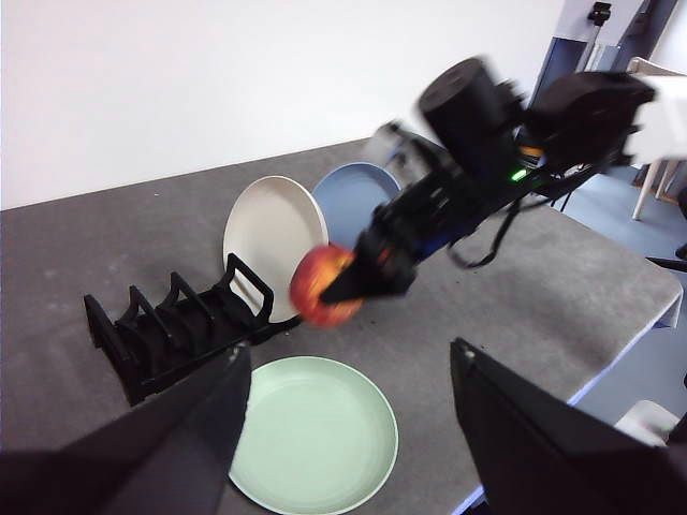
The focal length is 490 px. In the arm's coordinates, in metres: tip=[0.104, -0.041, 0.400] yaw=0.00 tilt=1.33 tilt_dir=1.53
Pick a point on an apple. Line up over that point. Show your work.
Apple: pixel (323, 263)
Going straight down, the gripper lands: below the image
Error right in the image ≈ 0.000 m
Error up in the image ≈ 0.275 m
Image right, in the arm's axes = (cos(yaw), sin(yaw)) = (cos(0.00), sin(0.00)) = (1.000, 0.000)
Image up, in the arm's axes = (-sin(yaw), cos(yaw)) = (0.000, 1.000)
Move = error right × image right + error up × image up = 0.000 × (1.000, 0.000) + 0.275 × (0.000, 1.000) = (0.000, 0.275) m
Target = tip + move = (0.104, -0.041) + (0.000, 0.275) = (0.104, 0.234) m
Distance to move = √(0.000² + 0.275²) = 0.275 m
Already lined up (within 0.02 m)? 0.275 ≥ 0.02, so no
